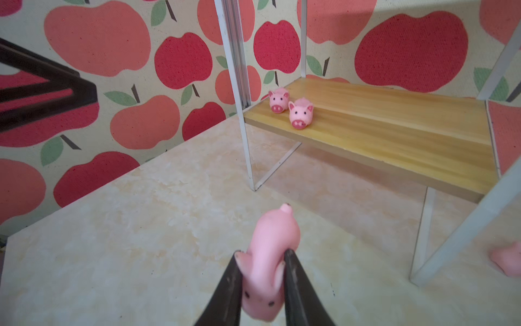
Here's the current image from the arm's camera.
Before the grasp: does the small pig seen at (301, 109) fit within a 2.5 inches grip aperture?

Yes.

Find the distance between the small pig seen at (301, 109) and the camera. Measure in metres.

0.235

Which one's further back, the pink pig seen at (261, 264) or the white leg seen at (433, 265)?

white leg

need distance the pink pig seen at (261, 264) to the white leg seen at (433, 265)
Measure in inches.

9.5

